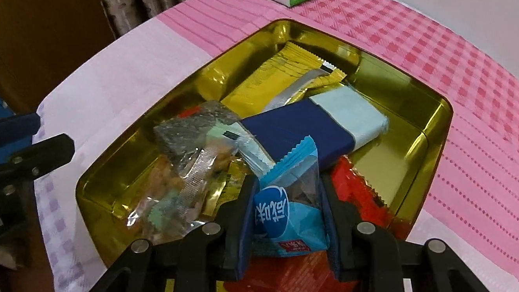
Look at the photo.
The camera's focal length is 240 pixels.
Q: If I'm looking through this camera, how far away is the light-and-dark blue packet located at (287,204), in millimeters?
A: 90
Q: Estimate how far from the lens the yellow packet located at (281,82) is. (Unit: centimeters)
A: 19.9
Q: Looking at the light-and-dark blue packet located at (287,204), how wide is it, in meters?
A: 0.029
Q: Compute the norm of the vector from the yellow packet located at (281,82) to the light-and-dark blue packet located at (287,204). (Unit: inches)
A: 5.0
